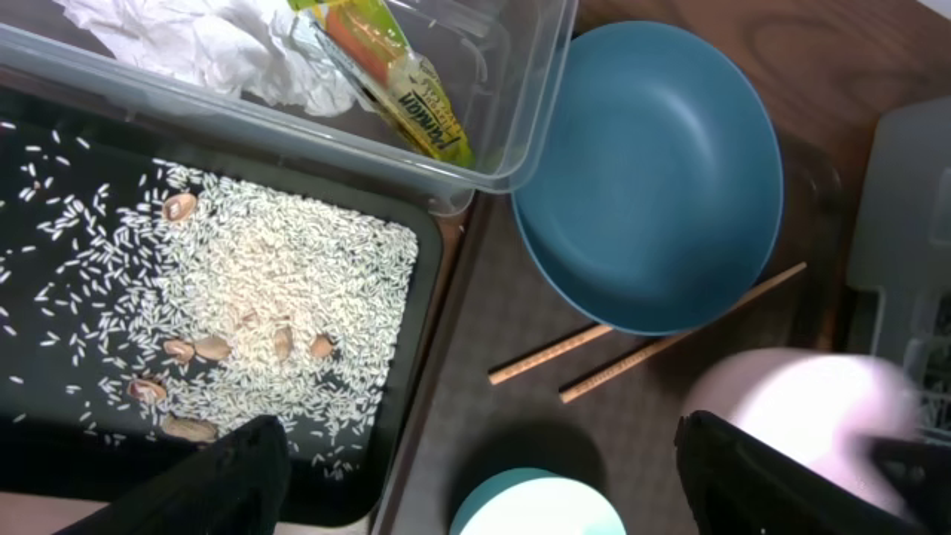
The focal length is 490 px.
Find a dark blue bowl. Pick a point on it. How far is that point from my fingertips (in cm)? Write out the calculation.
Where the fingertips would meet: at (474, 439), depth ≈ 9.5 cm
Dark blue bowl: at (648, 202), depth ≈ 36.0 cm
Forward = object depth − fingertip depth = 36.0 − 9.5 = 26.5 cm
Right of the fingertips ≈ 12.7 cm
Down from the fingertips ≈ -8.3 cm
Straight-line distance = √(forward² + right² + down²) = √(26.5² + 12.7² + (-8.3)²) = 30.5 cm
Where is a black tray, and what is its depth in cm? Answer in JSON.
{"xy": [61, 462], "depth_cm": 25.9}
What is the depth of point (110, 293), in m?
0.270
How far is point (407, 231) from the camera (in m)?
0.314
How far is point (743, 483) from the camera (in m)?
0.072
